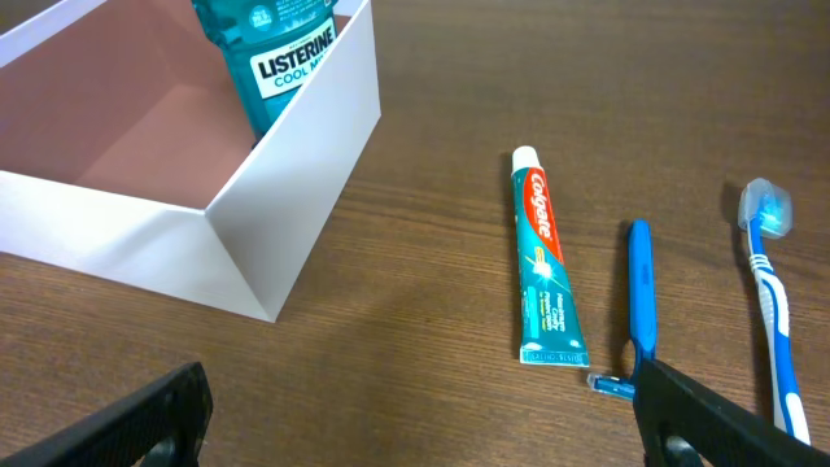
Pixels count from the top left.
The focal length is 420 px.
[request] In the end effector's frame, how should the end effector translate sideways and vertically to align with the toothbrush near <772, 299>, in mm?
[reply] The gripper should go 189 millimeters right and 52 millimeters down.
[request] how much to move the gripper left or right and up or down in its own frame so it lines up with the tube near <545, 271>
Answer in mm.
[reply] The alignment correction needed for the tube near <545, 271> in gripper coordinates is 72 millimeters right and 43 millimeters down.
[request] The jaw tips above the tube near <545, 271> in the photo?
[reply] No.
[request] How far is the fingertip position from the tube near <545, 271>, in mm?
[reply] 152 millimeters from the fingertips.
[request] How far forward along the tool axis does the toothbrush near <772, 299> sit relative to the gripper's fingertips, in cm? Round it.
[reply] About 11 centimeters, forward only.
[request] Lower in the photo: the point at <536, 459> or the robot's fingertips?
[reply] In the photo, the point at <536, 459> appears lower than the robot's fingertips.
